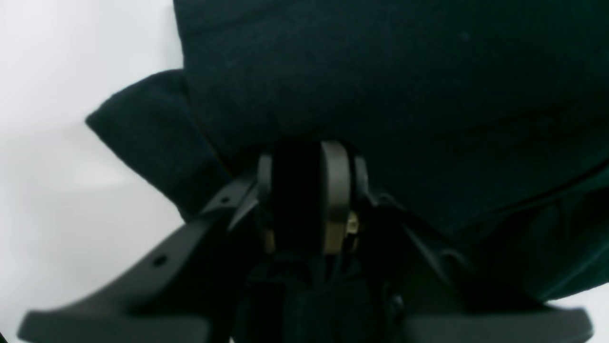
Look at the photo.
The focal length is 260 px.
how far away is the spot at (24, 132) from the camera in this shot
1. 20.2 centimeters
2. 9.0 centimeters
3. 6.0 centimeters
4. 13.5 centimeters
4

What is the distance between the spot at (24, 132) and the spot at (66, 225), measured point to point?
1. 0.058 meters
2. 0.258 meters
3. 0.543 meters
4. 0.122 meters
1

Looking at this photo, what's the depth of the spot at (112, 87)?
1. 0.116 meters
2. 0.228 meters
1

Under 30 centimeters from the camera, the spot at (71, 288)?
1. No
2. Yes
2

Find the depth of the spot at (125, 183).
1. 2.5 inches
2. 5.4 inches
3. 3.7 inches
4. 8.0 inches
2

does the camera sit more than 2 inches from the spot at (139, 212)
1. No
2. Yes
2

